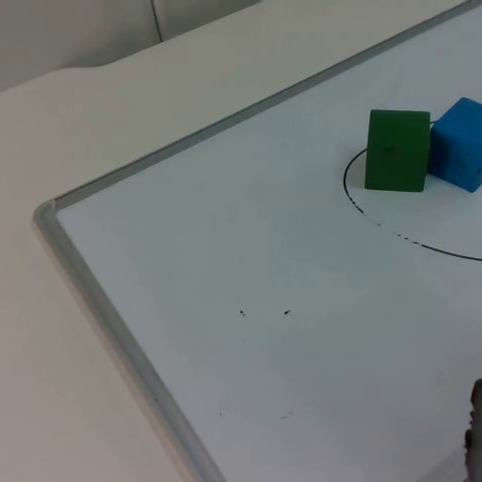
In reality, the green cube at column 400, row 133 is 4.9 cm wide.
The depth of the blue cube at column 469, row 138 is 49.7 cm.
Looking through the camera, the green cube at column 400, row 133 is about 50.5 cm away.
